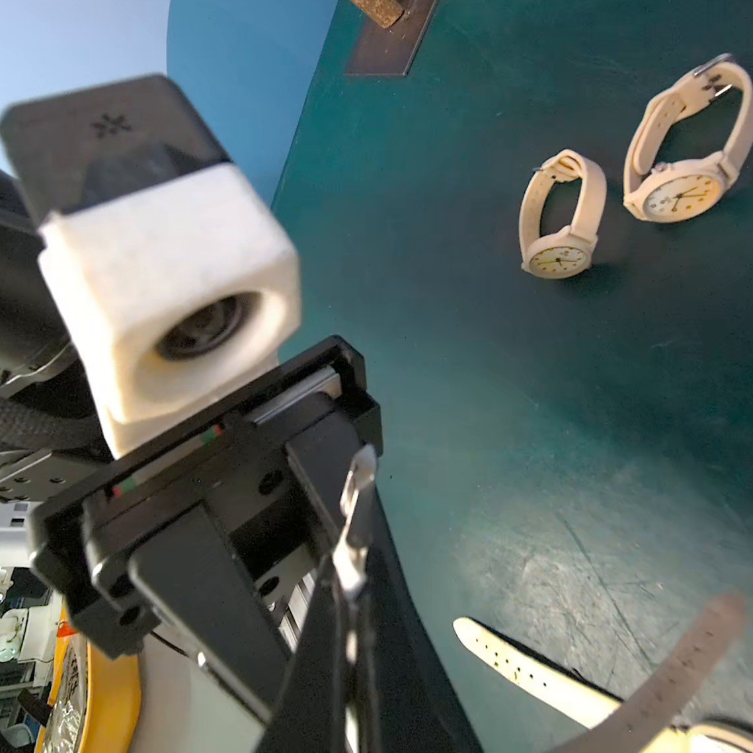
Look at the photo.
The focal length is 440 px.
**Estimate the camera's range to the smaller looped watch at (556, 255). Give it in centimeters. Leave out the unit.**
23.9

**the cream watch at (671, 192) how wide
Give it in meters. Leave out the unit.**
0.050

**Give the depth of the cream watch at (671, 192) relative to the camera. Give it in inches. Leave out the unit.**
8.0

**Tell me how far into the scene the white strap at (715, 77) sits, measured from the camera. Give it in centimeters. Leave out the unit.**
20.9

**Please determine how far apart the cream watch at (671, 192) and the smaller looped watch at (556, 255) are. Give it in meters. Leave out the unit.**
0.054

